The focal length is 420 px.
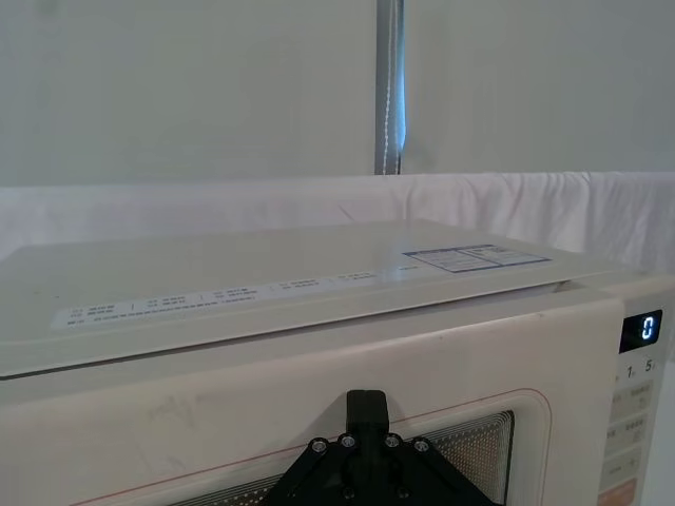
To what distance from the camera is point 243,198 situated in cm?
49.9

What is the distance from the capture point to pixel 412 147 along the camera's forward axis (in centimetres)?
85.1

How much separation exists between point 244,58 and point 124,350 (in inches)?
26.54

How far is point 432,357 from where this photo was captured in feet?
0.615

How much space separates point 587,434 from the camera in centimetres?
24.2

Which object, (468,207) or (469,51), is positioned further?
(469,51)

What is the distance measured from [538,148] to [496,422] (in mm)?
894

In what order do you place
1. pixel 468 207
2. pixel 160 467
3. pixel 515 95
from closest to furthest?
pixel 160 467 < pixel 468 207 < pixel 515 95

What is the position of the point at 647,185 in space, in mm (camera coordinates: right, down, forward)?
(567, -127, 764)

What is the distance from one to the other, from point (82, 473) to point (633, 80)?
4.196 ft

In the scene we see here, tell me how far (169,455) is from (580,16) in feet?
3.742

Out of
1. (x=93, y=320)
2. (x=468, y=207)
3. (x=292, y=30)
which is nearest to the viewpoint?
(x=93, y=320)

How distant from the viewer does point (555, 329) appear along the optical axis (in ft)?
0.703

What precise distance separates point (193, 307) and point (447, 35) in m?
0.819

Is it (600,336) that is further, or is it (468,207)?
(468,207)

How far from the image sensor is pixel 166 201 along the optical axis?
471 mm

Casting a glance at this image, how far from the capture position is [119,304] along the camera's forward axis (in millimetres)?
217

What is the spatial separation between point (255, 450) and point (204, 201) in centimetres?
37.1

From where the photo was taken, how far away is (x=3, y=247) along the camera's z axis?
0.422 m

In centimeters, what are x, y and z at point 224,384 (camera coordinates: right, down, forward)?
(-4.3, 4.8, 15.4)

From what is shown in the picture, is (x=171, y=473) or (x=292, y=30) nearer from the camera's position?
(x=171, y=473)

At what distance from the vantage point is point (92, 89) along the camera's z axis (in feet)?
2.132

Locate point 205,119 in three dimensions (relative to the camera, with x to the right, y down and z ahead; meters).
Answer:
(-0.232, -0.230, 0.714)
